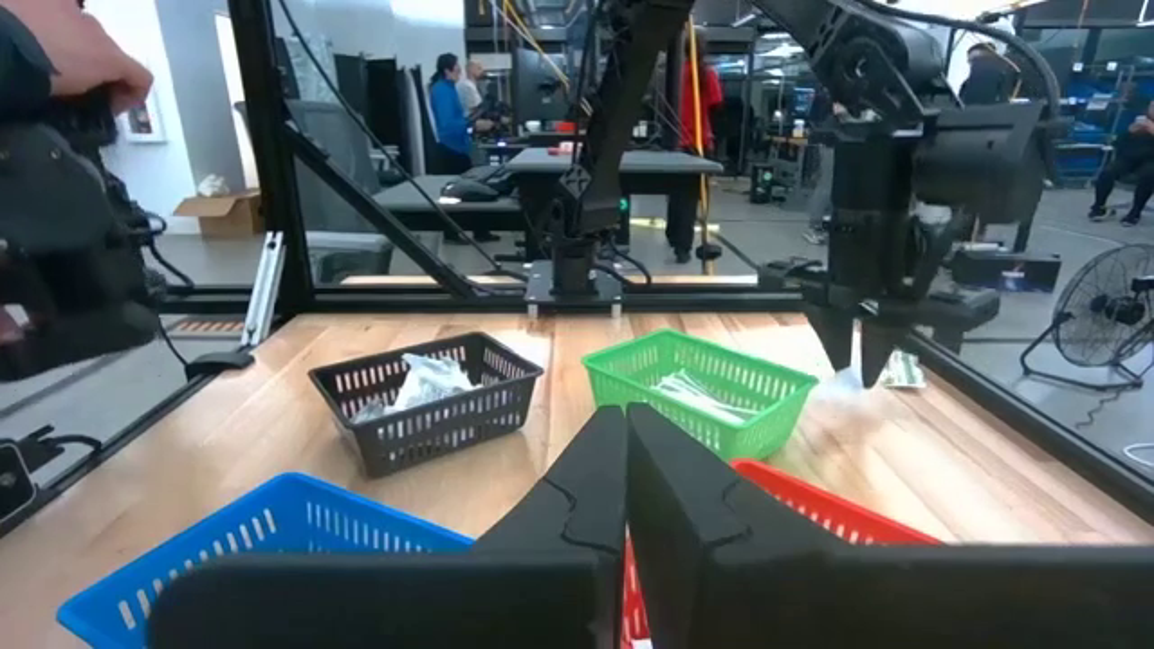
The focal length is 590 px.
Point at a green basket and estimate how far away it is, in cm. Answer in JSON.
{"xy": [743, 379], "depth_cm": 48.8}
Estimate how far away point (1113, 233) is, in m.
3.653
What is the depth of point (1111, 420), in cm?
221.5
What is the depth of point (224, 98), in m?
3.904
